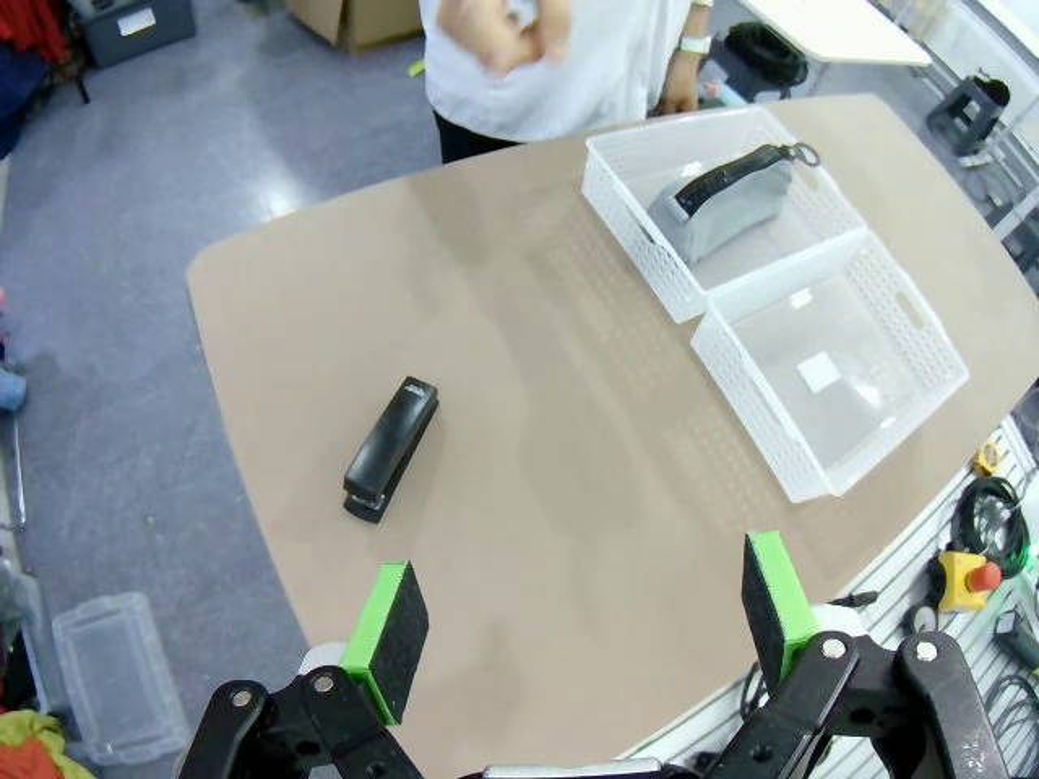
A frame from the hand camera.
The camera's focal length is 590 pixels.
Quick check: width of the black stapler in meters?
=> Around 0.04 m
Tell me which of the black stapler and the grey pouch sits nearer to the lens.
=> The black stapler
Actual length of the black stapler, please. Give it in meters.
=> Around 0.12 m
